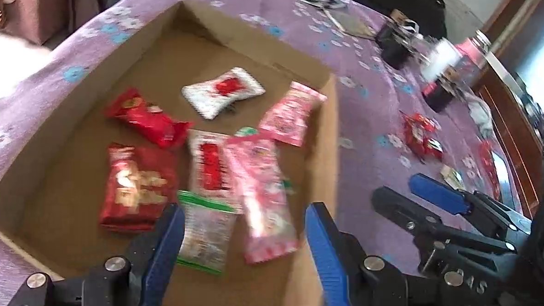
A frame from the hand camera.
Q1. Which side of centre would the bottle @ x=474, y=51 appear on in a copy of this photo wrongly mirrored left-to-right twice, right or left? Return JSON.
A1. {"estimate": "right"}

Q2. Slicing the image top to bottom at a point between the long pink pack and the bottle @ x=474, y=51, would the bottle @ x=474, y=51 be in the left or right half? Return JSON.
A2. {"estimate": "right"}

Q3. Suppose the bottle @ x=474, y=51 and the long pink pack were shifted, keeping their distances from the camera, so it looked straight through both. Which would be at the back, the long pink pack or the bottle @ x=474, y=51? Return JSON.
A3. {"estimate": "the bottle"}

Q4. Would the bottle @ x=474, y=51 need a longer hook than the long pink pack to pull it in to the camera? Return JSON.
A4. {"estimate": "yes"}

